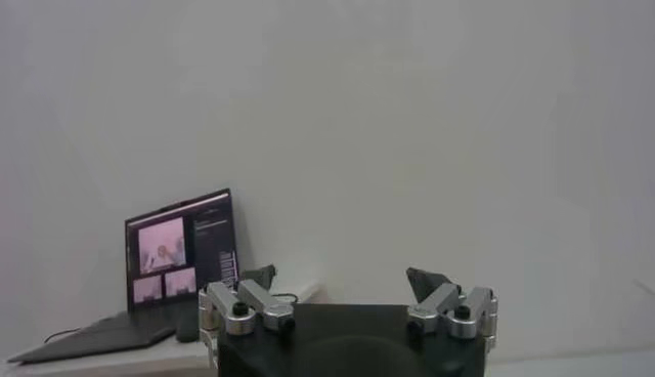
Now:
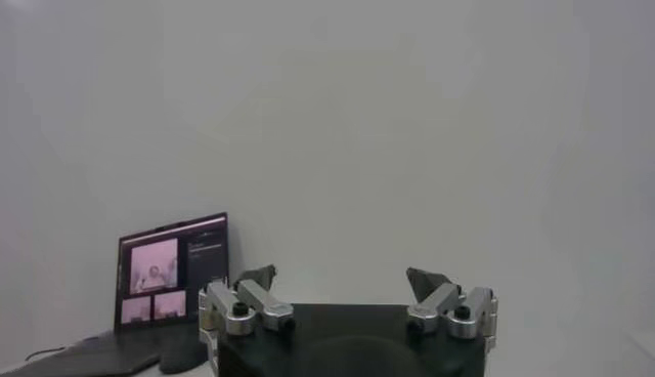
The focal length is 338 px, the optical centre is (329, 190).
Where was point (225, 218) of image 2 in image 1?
[229, 194]
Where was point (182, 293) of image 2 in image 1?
[192, 270]
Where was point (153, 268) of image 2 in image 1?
[160, 248]
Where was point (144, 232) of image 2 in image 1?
[149, 213]
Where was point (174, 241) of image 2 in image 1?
[180, 220]
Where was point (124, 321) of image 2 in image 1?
[137, 300]
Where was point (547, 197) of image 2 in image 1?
[550, 154]
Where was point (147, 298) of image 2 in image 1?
[158, 277]
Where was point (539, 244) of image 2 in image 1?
[543, 201]
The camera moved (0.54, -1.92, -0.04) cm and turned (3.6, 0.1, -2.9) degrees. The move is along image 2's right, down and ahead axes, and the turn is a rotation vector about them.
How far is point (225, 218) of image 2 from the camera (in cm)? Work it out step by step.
Match in image 1: (229, 194)
Lens distortion: small
Without the rotation = (229, 194) rotated by (-3.6, -0.1, 2.9) degrees = (228, 210)
Disparity in y = 210 - 218 = -8 px, too small to triangulate
Depth ~ 84.3 cm
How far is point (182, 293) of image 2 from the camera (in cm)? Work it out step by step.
Match in image 1: (192, 270)
Lens distortion: small
Without the rotation = (192, 270) rotated by (-3.6, -0.1, 2.9) degrees = (185, 286)
Disparity in y = 286 - 293 = -7 px, too small to triangulate
Depth ~ 85.3 cm
